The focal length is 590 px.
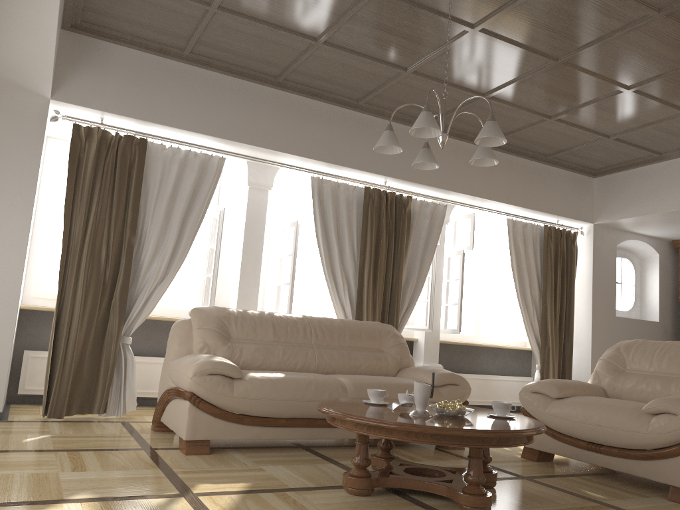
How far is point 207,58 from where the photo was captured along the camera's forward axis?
477 cm

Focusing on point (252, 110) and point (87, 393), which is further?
point (252, 110)

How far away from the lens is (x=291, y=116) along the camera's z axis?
5219 millimetres

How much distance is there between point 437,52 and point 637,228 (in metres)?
4.02

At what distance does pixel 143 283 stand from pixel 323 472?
2.33 m

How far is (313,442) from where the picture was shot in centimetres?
412

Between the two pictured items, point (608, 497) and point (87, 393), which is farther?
point (87, 393)

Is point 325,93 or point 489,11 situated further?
point 325,93

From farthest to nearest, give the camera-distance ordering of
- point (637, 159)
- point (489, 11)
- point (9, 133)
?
point (637, 159), point (9, 133), point (489, 11)

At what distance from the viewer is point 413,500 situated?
2802 mm

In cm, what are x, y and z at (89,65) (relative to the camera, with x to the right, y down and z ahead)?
(-190, -144, 447)

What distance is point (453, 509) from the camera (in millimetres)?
2694

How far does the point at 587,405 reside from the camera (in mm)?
3751

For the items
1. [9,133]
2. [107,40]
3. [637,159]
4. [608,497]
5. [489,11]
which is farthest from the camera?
[637,159]

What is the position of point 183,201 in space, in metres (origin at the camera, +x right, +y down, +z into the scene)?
(-1.29, -0.44, 4.87)

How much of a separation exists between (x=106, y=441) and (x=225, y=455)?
30.2 inches

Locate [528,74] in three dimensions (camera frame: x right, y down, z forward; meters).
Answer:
(1.48, -1.42, 4.62)

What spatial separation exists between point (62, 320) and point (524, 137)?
4578 millimetres

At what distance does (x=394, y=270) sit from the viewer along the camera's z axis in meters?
5.72

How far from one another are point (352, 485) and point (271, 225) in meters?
3.69

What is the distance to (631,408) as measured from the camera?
3525 millimetres

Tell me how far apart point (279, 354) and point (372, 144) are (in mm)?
2342

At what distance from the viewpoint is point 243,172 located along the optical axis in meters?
5.63
